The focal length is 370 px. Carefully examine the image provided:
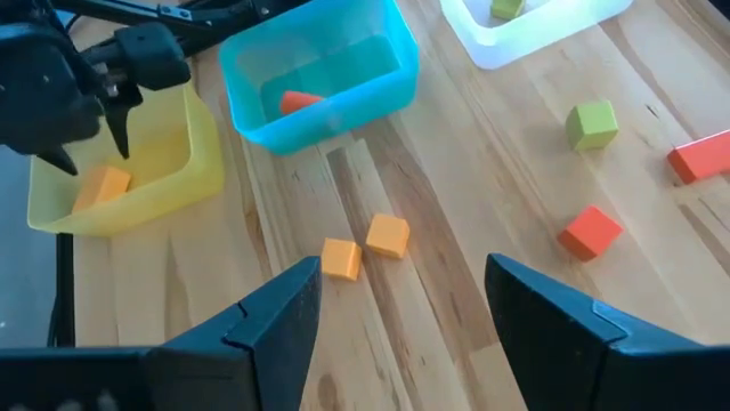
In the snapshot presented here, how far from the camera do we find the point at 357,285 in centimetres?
34.4

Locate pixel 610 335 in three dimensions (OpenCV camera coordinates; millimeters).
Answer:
(40, 21, 61)

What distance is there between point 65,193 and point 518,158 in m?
0.496

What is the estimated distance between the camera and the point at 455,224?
0.344m

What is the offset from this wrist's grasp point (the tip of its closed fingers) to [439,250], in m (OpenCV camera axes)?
(0.052, 0.022, 0.230)

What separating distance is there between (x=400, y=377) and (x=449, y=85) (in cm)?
29.1

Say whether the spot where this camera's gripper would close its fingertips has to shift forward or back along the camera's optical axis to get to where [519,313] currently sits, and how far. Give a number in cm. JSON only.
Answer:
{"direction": "back", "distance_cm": 2.4}

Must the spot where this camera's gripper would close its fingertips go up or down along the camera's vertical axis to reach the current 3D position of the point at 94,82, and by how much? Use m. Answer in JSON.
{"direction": "up", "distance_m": 0.102}

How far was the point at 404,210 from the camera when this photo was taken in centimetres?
35.8

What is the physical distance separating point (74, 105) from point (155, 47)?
83mm

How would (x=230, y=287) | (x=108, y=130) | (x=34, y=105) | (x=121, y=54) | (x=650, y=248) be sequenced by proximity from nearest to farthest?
(x=34, y=105)
(x=121, y=54)
(x=650, y=248)
(x=230, y=287)
(x=108, y=130)

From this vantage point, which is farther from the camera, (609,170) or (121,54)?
(609,170)

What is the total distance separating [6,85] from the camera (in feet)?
0.660

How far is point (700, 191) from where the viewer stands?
30.9cm

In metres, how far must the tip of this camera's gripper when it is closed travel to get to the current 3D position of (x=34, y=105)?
0.235

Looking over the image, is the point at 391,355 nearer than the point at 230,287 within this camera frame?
Yes

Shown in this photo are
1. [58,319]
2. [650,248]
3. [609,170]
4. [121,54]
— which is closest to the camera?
[121,54]

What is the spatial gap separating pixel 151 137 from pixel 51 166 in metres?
0.107

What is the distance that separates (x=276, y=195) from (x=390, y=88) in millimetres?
161

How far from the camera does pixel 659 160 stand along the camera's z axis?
0.324 m

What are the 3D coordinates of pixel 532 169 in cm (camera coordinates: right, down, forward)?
(15.0, -3.4, 34.5)

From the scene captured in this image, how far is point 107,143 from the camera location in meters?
0.444

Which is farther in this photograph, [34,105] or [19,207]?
[19,207]

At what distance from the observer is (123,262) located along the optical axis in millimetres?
406

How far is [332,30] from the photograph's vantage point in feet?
1.367

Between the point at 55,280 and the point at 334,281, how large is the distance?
0.331 m

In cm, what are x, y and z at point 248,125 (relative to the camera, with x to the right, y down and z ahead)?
(-12.5, -8.2, 37.6)
